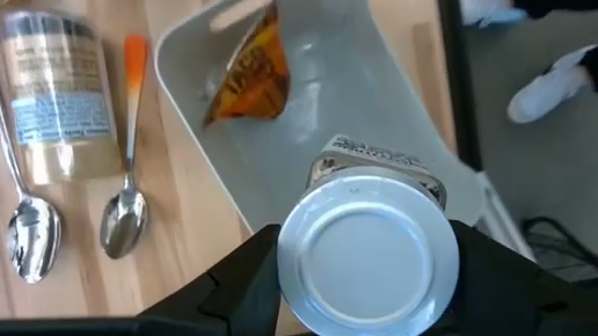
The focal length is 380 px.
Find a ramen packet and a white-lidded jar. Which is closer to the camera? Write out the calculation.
Ramen packet: at (253, 93), depth ≈ 24.2 cm
White-lidded jar: at (369, 256), depth ≈ 8.8 cm
Depths: 8.8 < 24.2
Closer: white-lidded jar
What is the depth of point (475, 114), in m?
0.312
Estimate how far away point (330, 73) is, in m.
0.298
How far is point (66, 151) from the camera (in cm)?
24.1
